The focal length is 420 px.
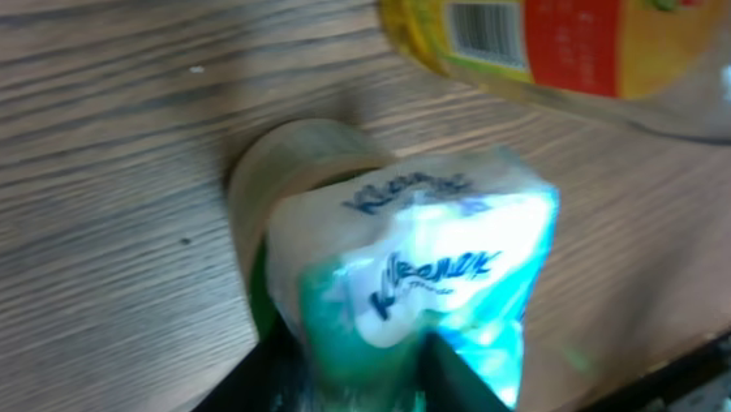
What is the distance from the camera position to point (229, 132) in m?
0.154

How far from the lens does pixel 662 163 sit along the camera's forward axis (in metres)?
0.253

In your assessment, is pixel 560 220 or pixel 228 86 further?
pixel 560 220

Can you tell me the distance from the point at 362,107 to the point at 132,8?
85mm

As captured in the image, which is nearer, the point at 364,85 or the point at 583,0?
the point at 583,0

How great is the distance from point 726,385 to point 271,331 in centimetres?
45.8

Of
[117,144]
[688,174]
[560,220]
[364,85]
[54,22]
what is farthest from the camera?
[688,174]

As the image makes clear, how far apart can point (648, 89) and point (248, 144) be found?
0.126 meters

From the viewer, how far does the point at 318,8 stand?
147mm

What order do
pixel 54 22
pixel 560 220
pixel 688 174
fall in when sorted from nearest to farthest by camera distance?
pixel 54 22 < pixel 560 220 < pixel 688 174

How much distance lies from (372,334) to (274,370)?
0.80 inches

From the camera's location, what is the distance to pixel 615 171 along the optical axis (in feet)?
0.792

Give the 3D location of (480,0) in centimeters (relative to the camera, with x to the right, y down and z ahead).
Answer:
(2.8, -5.0, 10.3)

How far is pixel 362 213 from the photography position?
0.237 ft

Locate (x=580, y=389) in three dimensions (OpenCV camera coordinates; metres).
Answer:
(0.169, 0.144, 0.335)

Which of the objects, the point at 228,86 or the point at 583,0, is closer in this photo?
the point at 583,0

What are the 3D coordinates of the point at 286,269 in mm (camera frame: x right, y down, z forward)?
(-13, 11, 71)

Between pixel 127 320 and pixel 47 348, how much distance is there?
31mm

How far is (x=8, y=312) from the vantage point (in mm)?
152

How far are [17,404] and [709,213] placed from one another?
1.336ft

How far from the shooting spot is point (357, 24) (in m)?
0.154

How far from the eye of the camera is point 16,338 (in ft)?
0.514

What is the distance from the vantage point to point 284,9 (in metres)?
0.143
